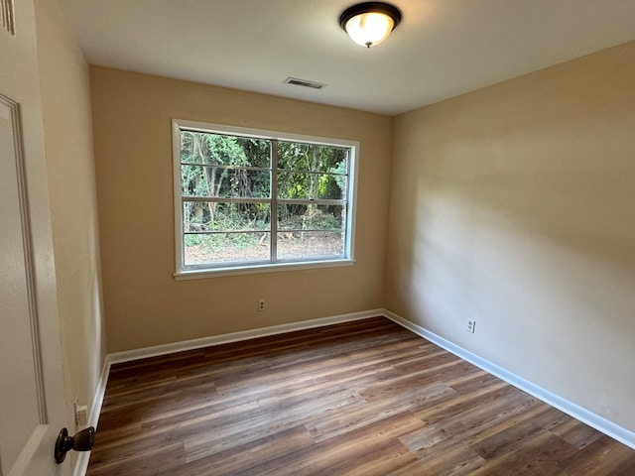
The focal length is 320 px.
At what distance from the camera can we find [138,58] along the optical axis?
93.3 inches

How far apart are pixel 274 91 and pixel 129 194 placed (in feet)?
5.25

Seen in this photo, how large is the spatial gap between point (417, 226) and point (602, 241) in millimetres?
1673

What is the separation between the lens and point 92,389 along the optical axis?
2.07m

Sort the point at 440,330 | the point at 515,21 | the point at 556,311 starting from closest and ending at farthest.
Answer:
the point at 515,21 < the point at 556,311 < the point at 440,330

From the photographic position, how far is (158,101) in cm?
274

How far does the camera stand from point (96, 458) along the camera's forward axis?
180 centimetres

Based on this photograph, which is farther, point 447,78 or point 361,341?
point 361,341

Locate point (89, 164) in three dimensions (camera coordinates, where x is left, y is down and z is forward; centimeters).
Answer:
(167, -54, 237)

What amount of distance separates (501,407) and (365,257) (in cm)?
202

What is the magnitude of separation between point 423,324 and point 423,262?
697mm

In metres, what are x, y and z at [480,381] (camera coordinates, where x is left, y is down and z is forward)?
(-1.36, 1.20, 2.69)

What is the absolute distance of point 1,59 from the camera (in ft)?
1.76

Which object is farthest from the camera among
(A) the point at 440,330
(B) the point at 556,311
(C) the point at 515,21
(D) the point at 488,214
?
(A) the point at 440,330

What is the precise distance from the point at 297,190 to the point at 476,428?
2.61m

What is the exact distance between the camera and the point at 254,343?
324cm

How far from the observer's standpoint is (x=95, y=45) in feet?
7.11

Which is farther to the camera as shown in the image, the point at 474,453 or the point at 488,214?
the point at 488,214

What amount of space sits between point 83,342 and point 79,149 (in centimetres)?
120

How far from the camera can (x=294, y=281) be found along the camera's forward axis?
3.53 metres

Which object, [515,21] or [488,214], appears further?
[488,214]

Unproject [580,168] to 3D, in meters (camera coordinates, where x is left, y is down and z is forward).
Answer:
(-1.80, -0.48, 2.20)

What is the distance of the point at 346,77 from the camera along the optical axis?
8.80 feet
